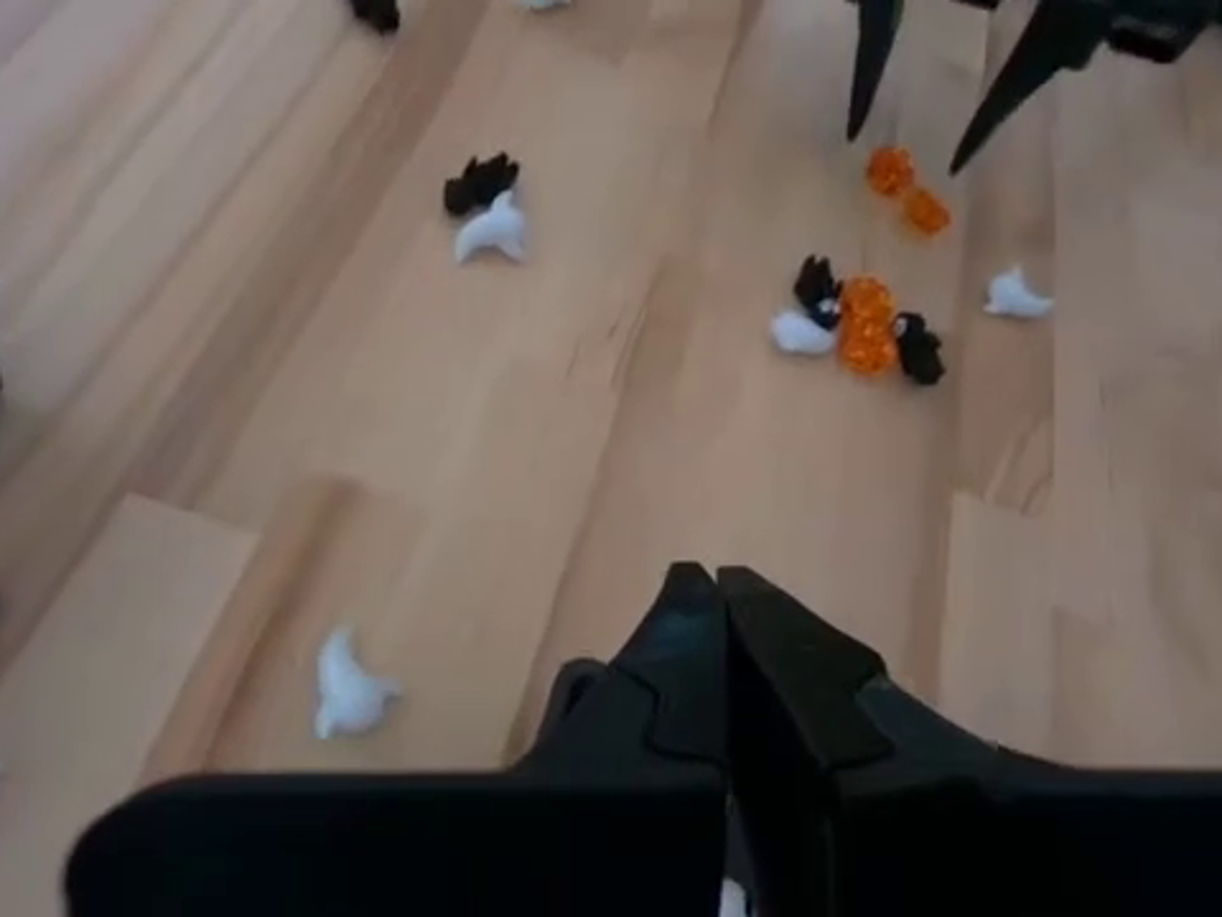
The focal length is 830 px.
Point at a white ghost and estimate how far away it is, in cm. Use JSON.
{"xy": [495, 230], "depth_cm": 31.6}
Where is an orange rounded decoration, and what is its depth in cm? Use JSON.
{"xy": [892, 174], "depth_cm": 39.4}
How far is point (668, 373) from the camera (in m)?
0.318
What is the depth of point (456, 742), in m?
0.243
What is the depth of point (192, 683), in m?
0.231
